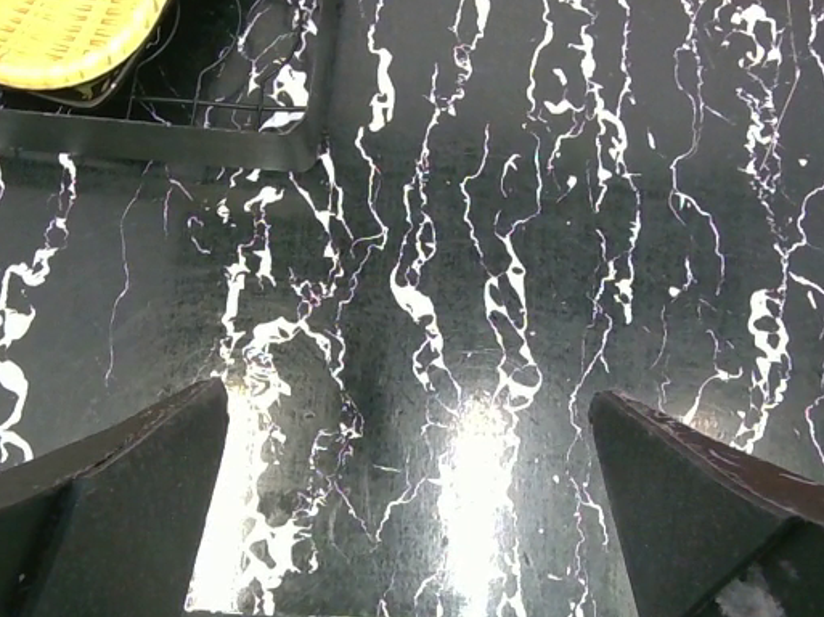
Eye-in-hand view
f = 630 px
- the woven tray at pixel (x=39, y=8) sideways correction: Left by 0.196 m
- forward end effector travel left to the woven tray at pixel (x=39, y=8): 0.244 m
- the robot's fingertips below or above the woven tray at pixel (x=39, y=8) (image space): Below
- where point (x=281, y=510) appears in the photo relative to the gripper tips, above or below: Below
